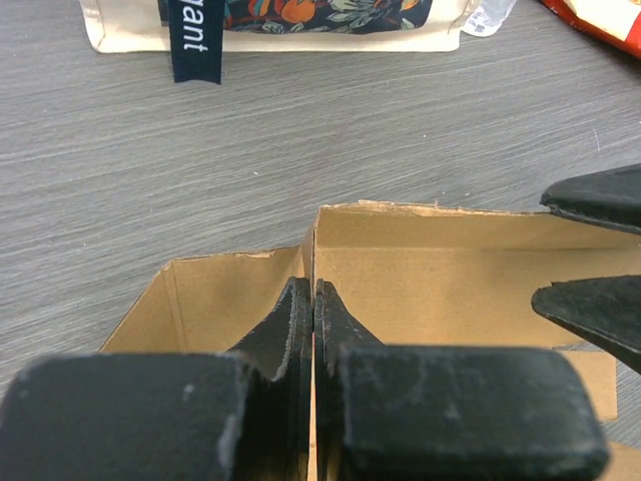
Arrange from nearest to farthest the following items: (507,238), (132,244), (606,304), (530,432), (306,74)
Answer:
1. (530,432)
2. (606,304)
3. (507,238)
4. (132,244)
5. (306,74)

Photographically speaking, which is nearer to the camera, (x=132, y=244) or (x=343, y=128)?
(x=132, y=244)

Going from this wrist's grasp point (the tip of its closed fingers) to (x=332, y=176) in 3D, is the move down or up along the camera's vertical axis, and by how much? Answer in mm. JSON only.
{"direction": "up", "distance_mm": 70}

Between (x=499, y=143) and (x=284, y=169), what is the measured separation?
0.203 m

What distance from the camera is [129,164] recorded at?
0.908ft

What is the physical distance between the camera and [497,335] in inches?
8.48

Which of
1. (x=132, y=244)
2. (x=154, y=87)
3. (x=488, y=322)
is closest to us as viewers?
(x=488, y=322)

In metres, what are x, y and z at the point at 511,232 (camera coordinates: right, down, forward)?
(0.081, -0.004, 0.167)

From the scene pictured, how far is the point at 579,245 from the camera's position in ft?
0.613

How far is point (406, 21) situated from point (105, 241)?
0.995 ft

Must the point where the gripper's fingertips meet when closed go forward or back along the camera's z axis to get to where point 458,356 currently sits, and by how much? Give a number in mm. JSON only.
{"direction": "back", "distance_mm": 115}

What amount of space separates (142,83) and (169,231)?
13.2 cm

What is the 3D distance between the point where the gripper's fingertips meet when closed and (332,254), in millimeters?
30

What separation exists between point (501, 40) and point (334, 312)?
1.443 ft

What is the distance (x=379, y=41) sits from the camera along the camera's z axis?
14.45 inches

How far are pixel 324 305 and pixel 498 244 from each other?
4.04 inches

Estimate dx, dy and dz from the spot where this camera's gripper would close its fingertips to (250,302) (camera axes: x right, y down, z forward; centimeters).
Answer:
(-2.8, 0.8, 2.7)

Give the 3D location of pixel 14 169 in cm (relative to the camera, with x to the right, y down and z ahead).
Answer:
(-20.4, -4.8, 25.8)

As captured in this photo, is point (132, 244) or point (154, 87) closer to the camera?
point (132, 244)

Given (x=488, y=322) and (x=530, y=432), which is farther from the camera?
(x=488, y=322)

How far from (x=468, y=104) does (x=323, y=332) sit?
34.7 cm

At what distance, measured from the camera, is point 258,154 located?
302 mm

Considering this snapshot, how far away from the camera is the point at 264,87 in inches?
12.99

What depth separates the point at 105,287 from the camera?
0.789 ft

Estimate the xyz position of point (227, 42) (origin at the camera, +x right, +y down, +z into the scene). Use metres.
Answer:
(-0.080, -0.170, 0.332)

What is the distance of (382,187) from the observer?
31.3 cm

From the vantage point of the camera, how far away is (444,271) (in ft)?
0.608
